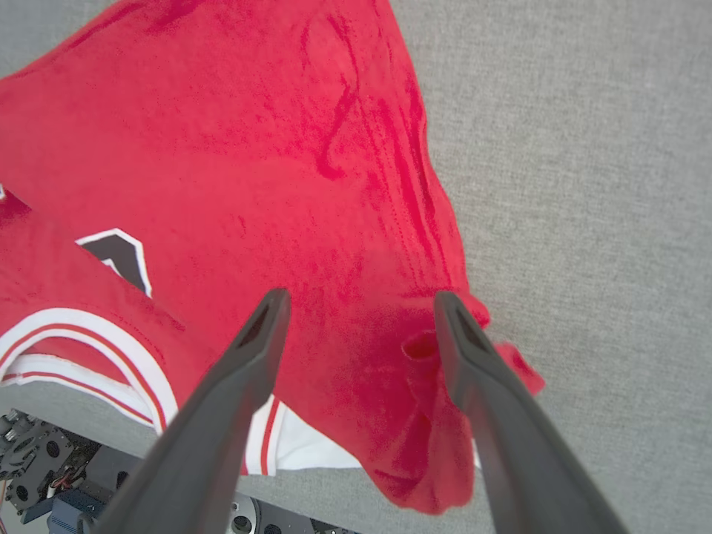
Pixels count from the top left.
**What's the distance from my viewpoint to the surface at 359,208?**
Close to 171 mm.

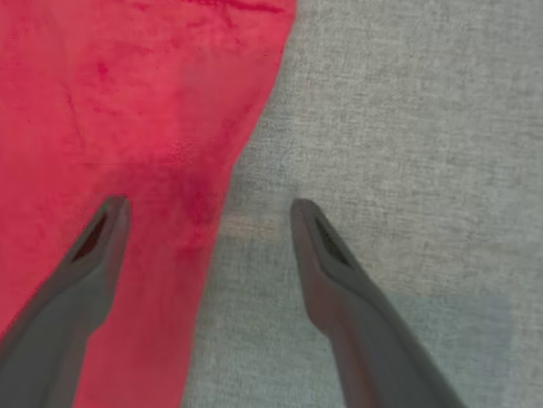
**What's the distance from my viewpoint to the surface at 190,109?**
Close to 115 mm.

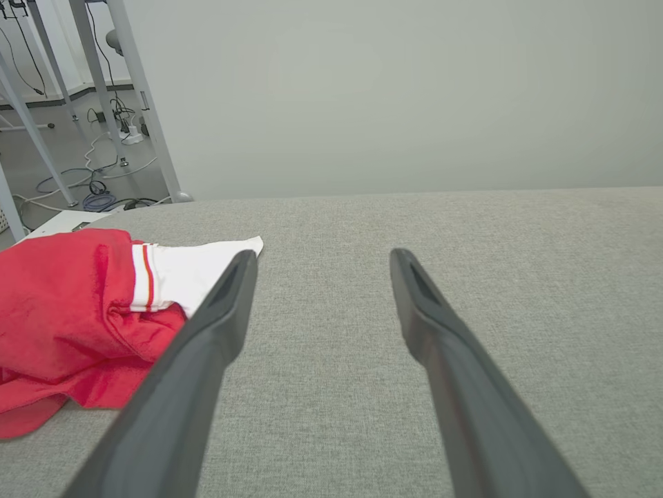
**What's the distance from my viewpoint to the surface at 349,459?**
Close to 201 mm.

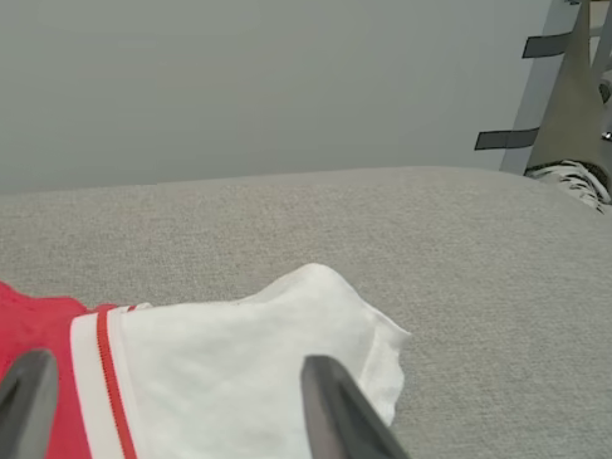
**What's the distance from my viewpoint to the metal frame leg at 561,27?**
Close to 678 mm.

